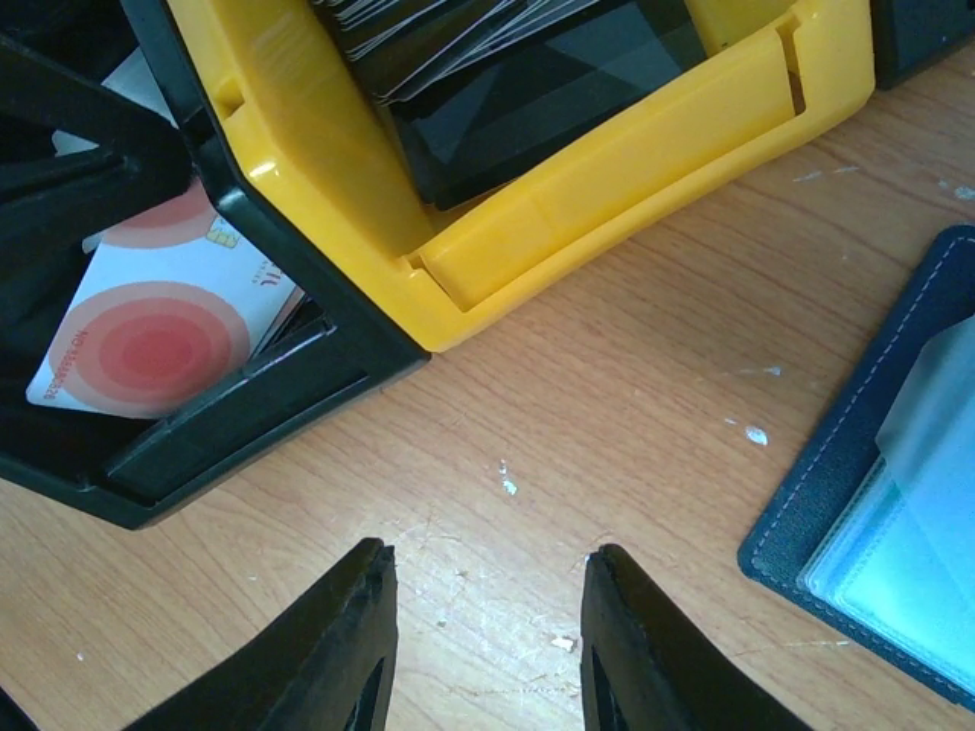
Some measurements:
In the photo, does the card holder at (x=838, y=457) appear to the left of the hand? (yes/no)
no

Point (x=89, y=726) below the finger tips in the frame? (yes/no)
Yes.

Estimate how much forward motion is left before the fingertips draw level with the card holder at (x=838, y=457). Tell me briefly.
55 millimeters forward.

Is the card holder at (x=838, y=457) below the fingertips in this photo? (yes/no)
No.

